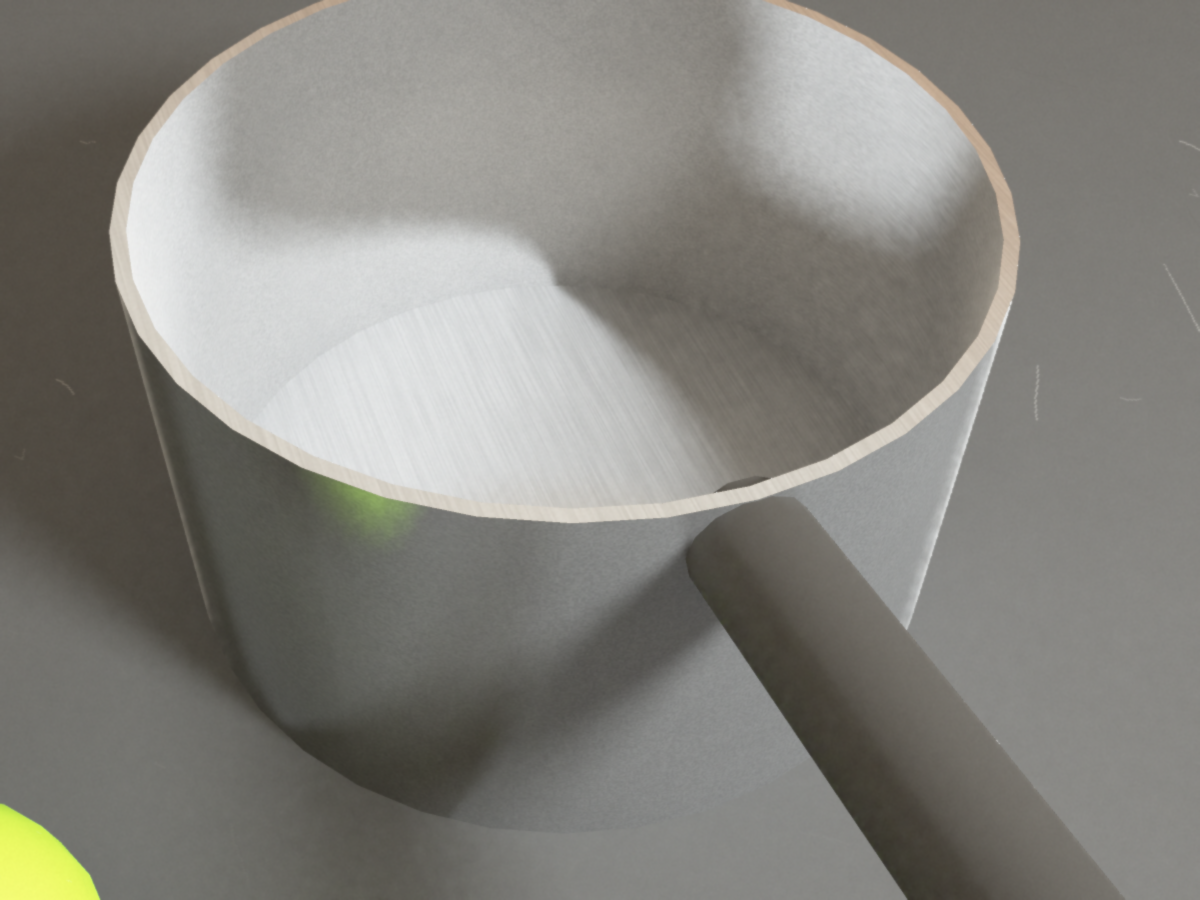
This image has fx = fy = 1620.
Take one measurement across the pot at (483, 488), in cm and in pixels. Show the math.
Actual span ≈ 15.2 cm
Edges: (186, 536), (977, 409)
Span in the image = √((977 − 186)² + (536 − 409)²) = 801 px
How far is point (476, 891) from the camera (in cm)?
30.9
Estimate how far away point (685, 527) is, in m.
0.253
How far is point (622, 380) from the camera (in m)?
0.404
